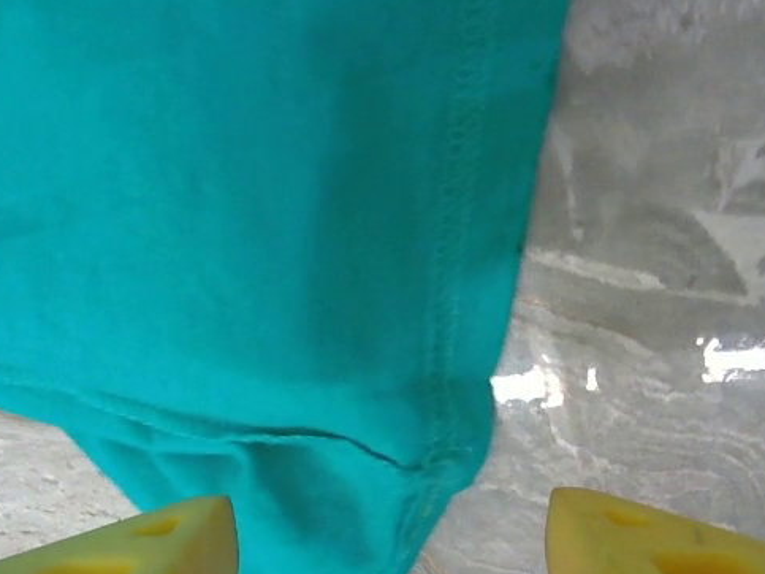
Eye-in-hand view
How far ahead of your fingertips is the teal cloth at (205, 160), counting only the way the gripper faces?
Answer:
About 5.3 centimeters
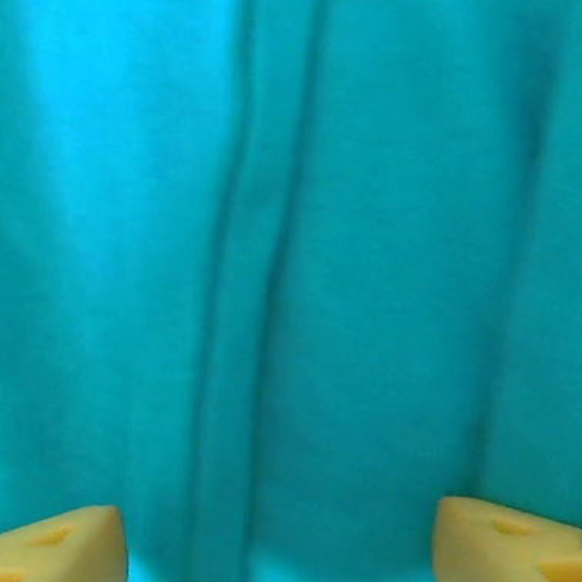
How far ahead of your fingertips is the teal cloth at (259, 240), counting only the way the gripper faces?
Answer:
About 1.2 centimeters
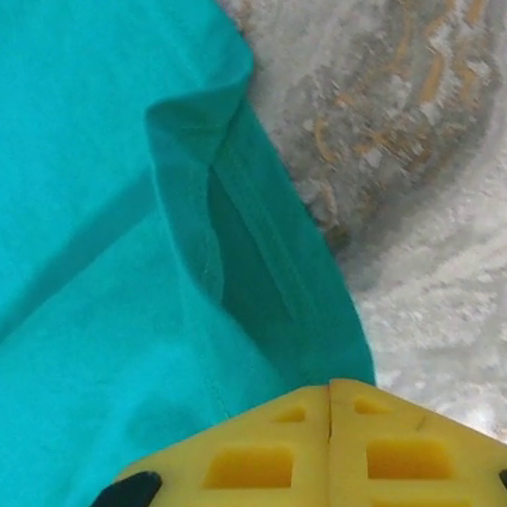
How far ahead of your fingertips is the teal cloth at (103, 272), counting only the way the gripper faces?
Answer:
About 8.1 centimeters
